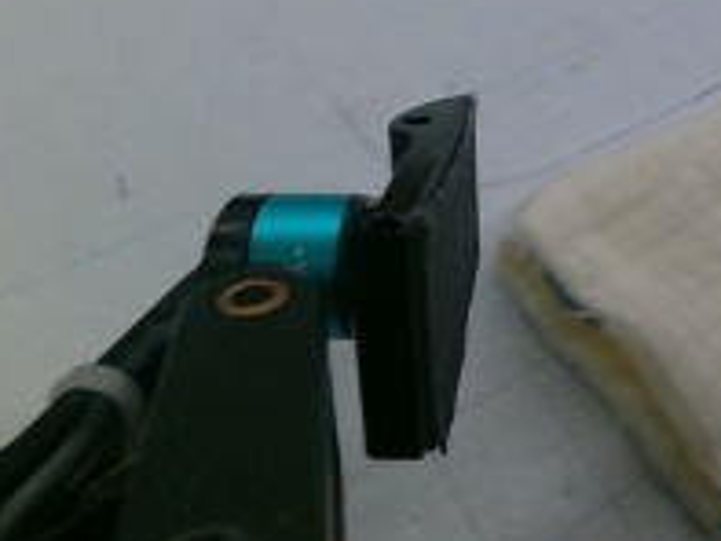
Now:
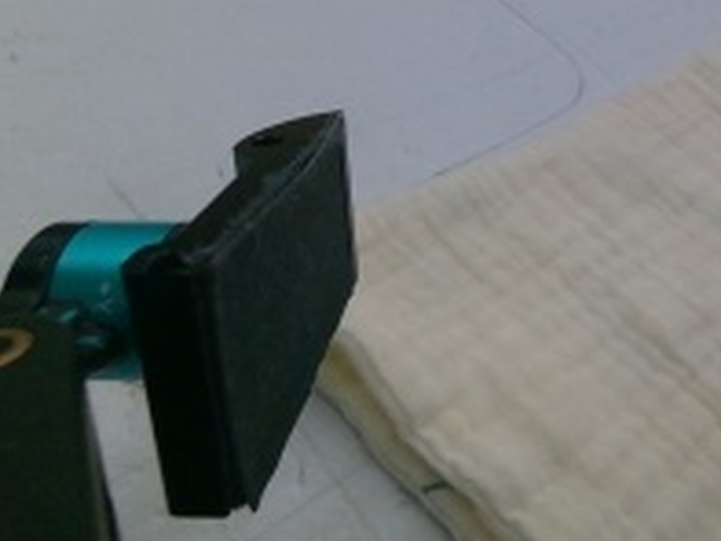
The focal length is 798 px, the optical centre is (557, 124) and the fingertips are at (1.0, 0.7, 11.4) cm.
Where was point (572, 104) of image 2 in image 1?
out of view
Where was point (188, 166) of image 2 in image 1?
[411, 78]
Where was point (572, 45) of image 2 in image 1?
out of view
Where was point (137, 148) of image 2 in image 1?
[355, 55]
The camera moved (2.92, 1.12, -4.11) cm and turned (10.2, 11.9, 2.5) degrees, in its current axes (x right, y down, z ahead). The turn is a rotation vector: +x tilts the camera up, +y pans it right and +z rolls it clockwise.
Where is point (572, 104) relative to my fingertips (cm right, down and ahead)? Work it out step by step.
In image 1: out of view, so can't triangulate
Depth ≈ 25.4 cm
Right of the camera = (x - centre x) × depth / focal length = (572 - 557) × 25.4 / 798 = 0.5 cm
Down from the camera = (y - centre y) × depth / focal length = (104 - 124) × 25.4 / 798 = -0.6 cm
From the fingertips = (right, down, depth) - fingertips = (0.5, -0.6, 25.4) - (1.0, 0.7, 11.4) = (-0.5, -1.3, 14.0) cm
Is that point where the fingertips would close? no
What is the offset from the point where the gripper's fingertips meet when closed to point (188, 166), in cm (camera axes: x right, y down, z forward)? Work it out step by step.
In image 1: (411, 78)
Lens distortion: small
Corrected for the turn = (411, 78) rotated by (-10.2, -11.9, -2.5) degrees = (229, 233)
Shift in y = 233 - 166 = 67 px
Pixels from centre = 233 - 124 = 109 px
Depth = (focal length × move down - pixels from centre × move ahead) / shift = (798 × 1.12 - 109 × (-4.11)) / 67 = (893.76 - (-447.99)) / 67 = 1341.75 / 67 = 20.0 cm
Right of the camera = (x - centre x) × depth / focal length = (188 - 557) × 20.0 / 798 = -9.2 cm
Down from the camera = (y - centre y) × depth / focal length = (166 - 124) × 20.0 / 798 = 1.1 cm
From the fingertips = (right, down, depth) - fingertips = (-9.2, 1.1, 20.0) - (1.0, 0.7, 11.4) = (-10.2, 0.4, 8.6) cm
Is that point where the fingertips would close? no
